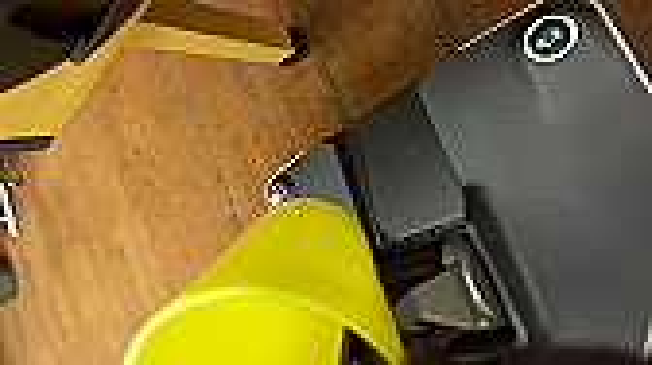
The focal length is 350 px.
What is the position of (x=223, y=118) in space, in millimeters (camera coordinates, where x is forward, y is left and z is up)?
(1269, 368, 232)

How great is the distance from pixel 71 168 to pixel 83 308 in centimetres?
116.4

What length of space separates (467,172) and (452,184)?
51mm

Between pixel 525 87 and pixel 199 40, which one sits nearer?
pixel 525 87

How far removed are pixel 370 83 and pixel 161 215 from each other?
1.287m

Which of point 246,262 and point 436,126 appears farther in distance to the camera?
point 436,126

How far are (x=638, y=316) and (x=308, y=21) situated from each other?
911mm

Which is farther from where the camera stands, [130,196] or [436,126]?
[130,196]

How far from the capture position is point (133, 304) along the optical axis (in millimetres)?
2111

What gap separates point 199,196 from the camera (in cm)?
145.8

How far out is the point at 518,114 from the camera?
459 millimetres

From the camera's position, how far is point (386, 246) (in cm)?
63.2

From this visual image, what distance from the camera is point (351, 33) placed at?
888 mm

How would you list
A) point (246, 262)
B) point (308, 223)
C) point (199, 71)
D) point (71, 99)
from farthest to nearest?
1. point (199, 71)
2. point (71, 99)
3. point (308, 223)
4. point (246, 262)

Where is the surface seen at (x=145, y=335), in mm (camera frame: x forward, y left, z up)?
(104, 53, -46)

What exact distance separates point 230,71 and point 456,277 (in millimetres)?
1033

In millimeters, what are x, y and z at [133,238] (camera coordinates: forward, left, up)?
(1945, 1060, -313)

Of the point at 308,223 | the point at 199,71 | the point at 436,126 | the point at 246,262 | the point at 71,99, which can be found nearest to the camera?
the point at 246,262

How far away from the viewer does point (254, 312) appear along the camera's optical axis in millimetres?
130

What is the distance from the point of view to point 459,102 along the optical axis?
50.3cm

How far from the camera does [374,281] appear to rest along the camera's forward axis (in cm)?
12.4

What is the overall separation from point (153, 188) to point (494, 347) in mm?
1631

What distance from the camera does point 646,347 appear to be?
33.3cm
